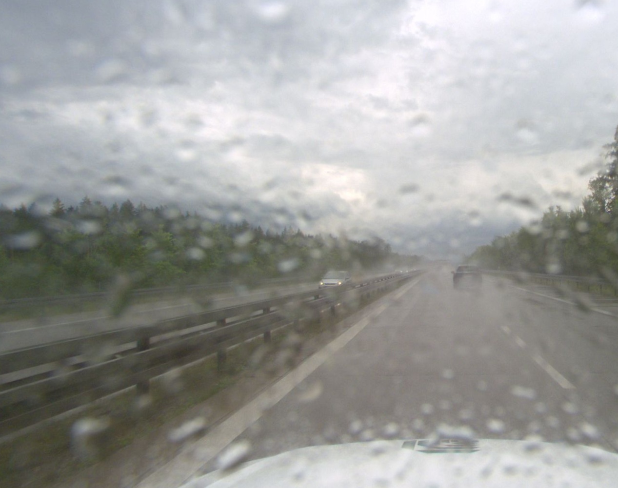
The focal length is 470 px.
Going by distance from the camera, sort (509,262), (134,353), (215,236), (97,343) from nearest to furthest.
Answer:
(97,343), (134,353), (509,262), (215,236)

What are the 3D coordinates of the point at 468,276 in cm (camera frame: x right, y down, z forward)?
(906, 180, 2535)

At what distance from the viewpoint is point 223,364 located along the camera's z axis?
26.0 ft

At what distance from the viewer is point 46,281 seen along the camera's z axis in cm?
2725

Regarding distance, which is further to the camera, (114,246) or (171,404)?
(114,246)

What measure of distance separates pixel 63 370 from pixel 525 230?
128 ft

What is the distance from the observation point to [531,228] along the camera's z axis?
37.9 meters

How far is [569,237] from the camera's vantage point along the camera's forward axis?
3704 cm

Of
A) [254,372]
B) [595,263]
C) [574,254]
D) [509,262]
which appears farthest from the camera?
[509,262]

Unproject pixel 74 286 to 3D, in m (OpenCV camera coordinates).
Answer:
(-11.92, 2.35, 29.66)

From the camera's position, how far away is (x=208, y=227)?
44002mm

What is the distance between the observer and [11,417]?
4046 mm

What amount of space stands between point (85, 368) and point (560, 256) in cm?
3966

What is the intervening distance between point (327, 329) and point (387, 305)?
21.6 feet

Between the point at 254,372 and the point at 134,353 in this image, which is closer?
the point at 134,353

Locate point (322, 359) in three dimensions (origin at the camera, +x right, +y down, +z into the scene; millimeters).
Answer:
(292, 1886, 7970)

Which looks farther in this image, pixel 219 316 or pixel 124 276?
pixel 124 276

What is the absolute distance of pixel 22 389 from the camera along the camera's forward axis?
421cm

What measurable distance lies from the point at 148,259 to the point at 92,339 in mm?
32346

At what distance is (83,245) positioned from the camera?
97.4ft

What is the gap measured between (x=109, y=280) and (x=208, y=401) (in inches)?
1083

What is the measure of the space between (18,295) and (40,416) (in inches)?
993

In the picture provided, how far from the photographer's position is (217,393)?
20.5 ft
